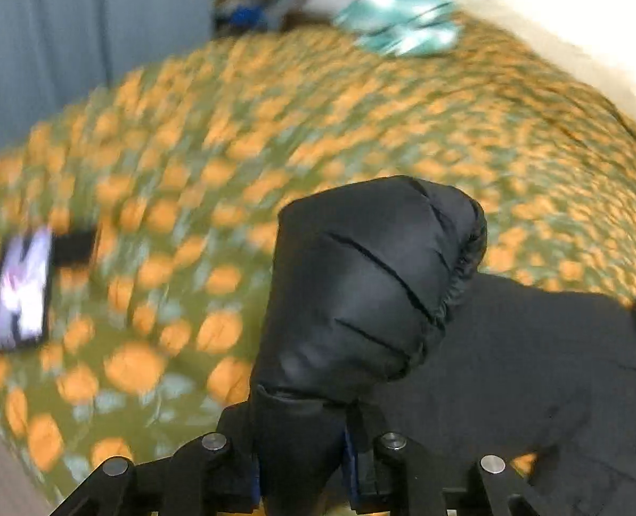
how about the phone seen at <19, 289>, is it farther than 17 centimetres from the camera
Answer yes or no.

Yes

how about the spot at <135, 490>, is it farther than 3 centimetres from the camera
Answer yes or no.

Yes

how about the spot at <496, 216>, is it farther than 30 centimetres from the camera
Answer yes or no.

Yes

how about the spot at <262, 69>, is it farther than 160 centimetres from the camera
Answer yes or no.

No

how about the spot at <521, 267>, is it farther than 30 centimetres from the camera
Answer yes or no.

Yes

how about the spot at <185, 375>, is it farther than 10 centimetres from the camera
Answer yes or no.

Yes

